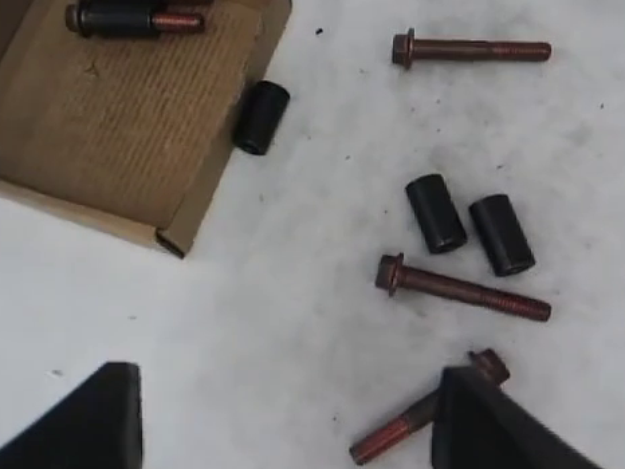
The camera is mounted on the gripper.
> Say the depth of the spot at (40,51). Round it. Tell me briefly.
About 36 centimetres from the camera.
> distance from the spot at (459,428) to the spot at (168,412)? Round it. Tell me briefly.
22 centimetres
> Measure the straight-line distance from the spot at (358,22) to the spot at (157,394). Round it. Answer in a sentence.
It's about 21 centimetres.
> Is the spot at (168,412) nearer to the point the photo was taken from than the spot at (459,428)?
no
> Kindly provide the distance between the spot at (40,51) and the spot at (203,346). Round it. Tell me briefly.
Close to 19 centimetres.
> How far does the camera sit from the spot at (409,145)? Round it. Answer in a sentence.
It's 32 centimetres away.
